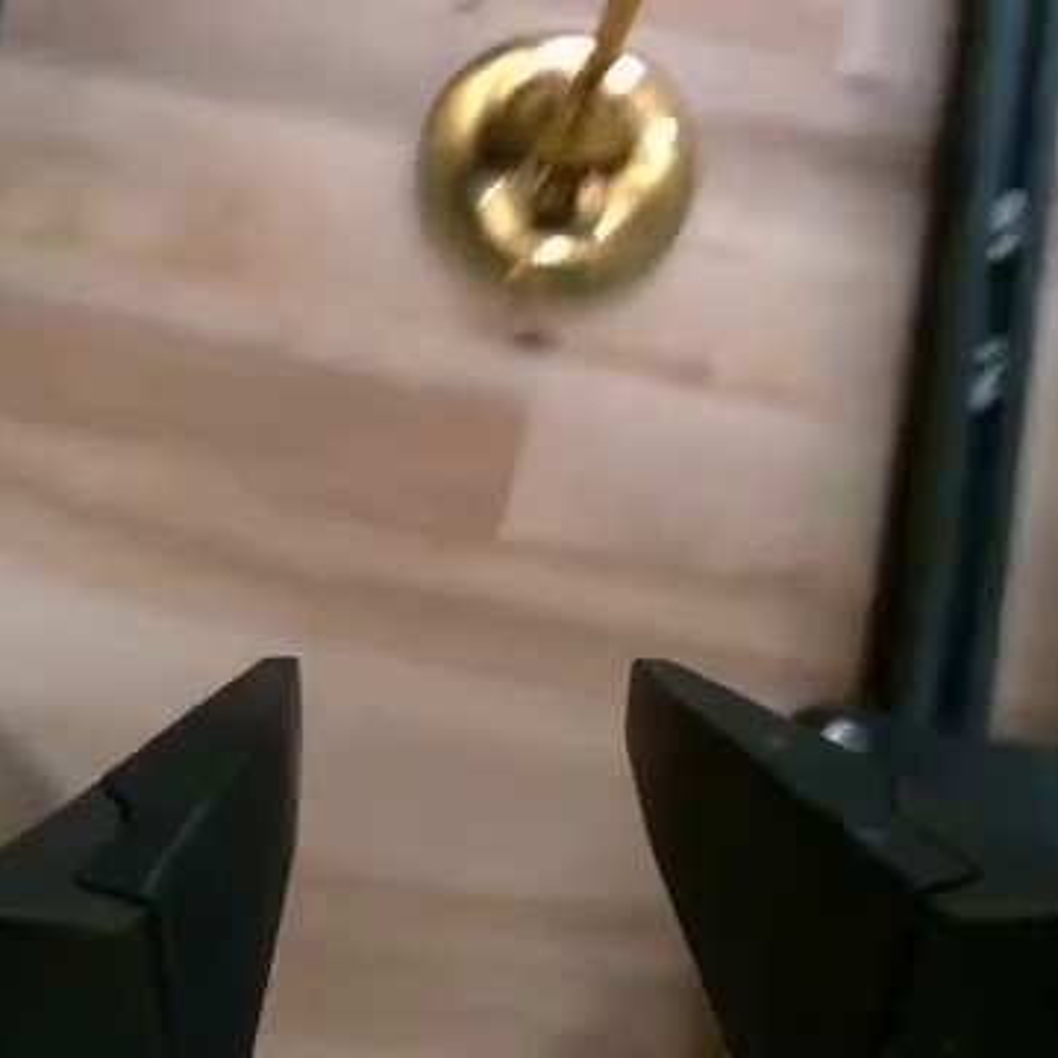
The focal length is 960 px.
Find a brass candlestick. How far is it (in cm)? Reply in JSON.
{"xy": [559, 136], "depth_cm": 22.0}
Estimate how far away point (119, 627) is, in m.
0.221
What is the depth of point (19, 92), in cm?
23.8
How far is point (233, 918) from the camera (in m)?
0.075
